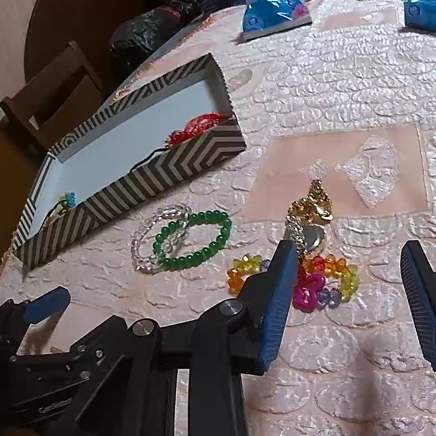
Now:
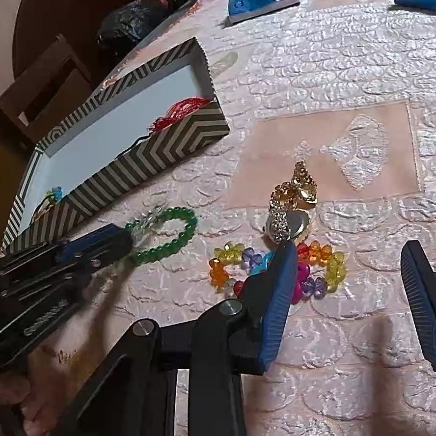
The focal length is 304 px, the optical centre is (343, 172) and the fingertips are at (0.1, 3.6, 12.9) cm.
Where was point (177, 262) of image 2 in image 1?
[195, 272]
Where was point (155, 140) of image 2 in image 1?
[174, 154]
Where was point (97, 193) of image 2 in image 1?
[114, 201]
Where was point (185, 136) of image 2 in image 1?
[203, 151]
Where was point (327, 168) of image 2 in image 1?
[342, 186]
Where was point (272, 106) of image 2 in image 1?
[287, 124]
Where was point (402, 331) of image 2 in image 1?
[411, 339]
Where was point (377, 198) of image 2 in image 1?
[388, 215]
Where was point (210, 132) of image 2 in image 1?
[227, 148]
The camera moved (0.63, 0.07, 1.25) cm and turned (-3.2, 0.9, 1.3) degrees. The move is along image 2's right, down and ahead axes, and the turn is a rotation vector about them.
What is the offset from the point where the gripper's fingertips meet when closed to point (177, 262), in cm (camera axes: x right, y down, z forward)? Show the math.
In image 1: (195, 272)
Lens distortion: too large to triangulate
Depth by eye: about 17.6 cm
Right of the camera: about -11.2 cm
Down from the camera: about 6.1 cm
Offset = (right, down, depth) - fingertips = (-11.2, 6.1, 17.6) - (0.1, 3.6, 12.9) = (-11.3, 2.5, 4.7) cm
Between the fingers? no
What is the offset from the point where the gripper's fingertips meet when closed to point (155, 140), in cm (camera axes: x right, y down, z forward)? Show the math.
In image 1: (174, 154)
Lens distortion: too large to triangulate
Depth by eye: about 21.8 cm
Right of the camera: about -15.7 cm
Down from the camera: about -2.7 cm
Offset = (right, down, depth) - fingertips = (-15.7, -2.7, 21.8) - (0.1, 3.6, 12.9) = (-15.8, -6.3, 8.9) cm
Between the fingers? no
